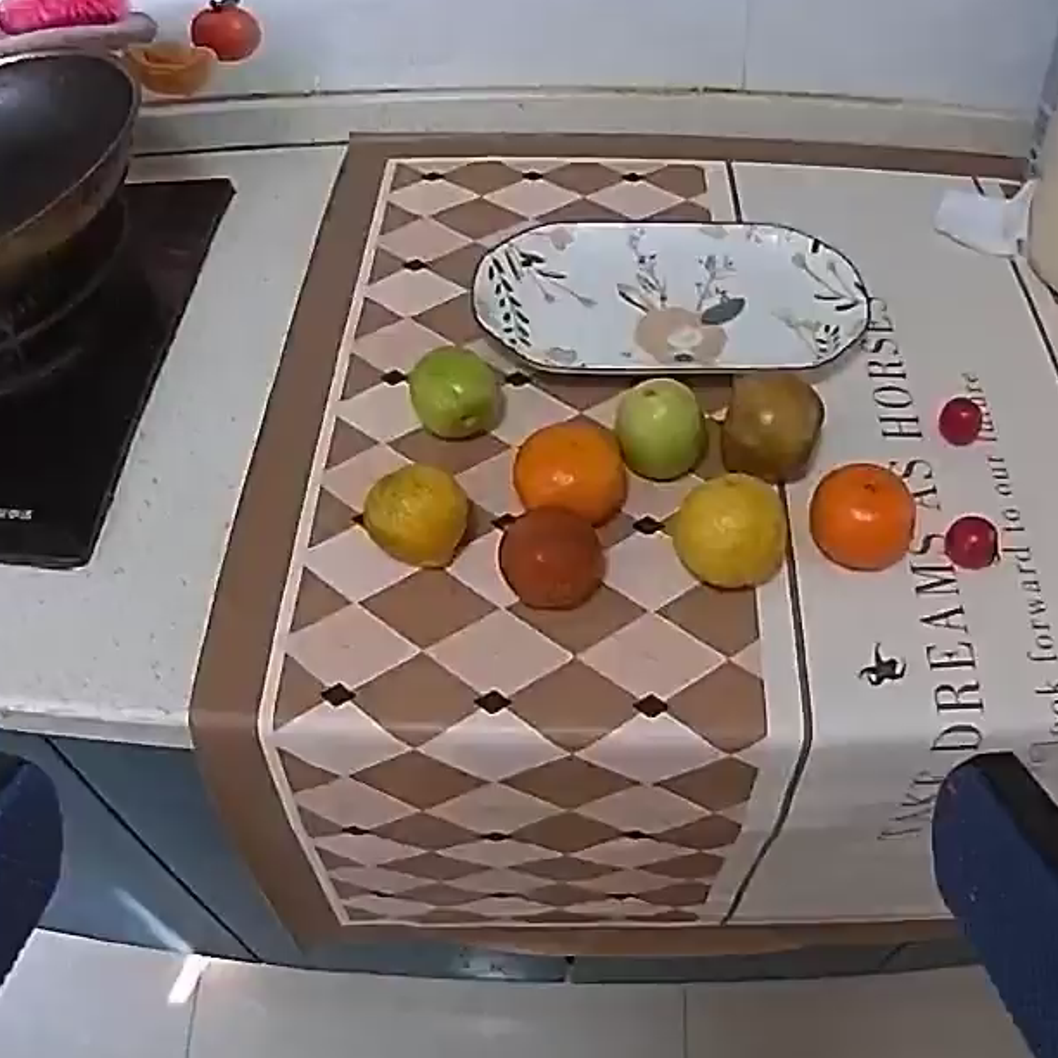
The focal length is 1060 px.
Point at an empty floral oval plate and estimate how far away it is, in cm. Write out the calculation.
Position in the image: (669, 296)
Edge pixels: (472, 299), (873, 299)
Size in the image = 873 - 472 = 401 px
Physical size ~ 28.6 cm
Distance = focal length * physical size / size in the image = 1060 * 28.6 / 401 = 75.6 cm
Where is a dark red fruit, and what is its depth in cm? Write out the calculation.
Position in the image: (548, 559)
Edge pixels: (520, 519), (584, 602)
Size in the image = sqrt((584 - 520)**2 + (602 - 519)**2) = 105 px
Physical size ~ 5.8 cm
Distance = focal length * physical size / size in the image = 1060 * 5.8 / 105 = 58.6 cm
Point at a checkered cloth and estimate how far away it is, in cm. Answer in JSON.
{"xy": [538, 709], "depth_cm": 54.9}
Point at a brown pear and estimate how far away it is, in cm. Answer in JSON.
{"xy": [773, 419], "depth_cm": 61.4}
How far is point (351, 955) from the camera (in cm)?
111.9
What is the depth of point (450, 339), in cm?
74.3
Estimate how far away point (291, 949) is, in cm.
107.6
